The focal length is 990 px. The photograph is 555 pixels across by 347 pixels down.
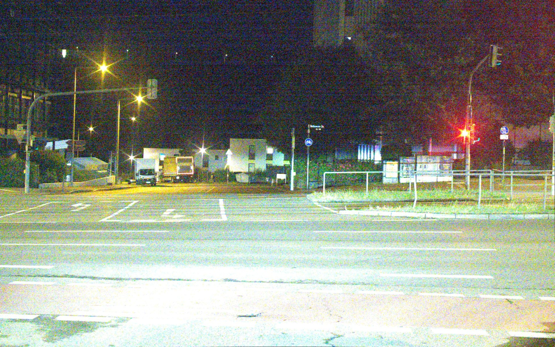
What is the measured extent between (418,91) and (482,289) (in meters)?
39.1

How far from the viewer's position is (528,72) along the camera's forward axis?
173 ft

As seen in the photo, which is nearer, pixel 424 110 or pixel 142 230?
pixel 142 230

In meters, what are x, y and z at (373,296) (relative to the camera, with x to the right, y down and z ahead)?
(1.13, 1.45, 11.47)

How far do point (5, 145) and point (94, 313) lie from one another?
61.2m

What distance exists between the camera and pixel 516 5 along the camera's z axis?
177 ft

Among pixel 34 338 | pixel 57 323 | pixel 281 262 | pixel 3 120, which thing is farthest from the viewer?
pixel 3 120

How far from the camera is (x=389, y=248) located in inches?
680

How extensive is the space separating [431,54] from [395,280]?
39.7 meters

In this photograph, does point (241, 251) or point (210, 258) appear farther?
point (241, 251)

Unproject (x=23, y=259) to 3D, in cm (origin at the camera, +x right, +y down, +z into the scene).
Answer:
(-379, 133, 1489)

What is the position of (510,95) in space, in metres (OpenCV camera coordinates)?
(13.51, -4.27, 57.12)

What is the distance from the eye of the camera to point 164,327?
914 cm

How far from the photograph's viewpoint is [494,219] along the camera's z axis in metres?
23.1

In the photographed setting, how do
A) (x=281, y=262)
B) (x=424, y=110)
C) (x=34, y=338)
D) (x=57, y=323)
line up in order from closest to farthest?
(x=34, y=338), (x=57, y=323), (x=281, y=262), (x=424, y=110)

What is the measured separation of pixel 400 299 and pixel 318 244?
21.9 ft

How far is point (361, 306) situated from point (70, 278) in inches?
163

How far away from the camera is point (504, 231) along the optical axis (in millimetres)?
20375

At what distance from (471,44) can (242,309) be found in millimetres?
43545

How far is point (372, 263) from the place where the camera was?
14.9m

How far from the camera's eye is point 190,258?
50.1 feet

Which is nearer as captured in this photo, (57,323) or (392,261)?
(57,323)

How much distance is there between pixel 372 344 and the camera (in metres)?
8.52
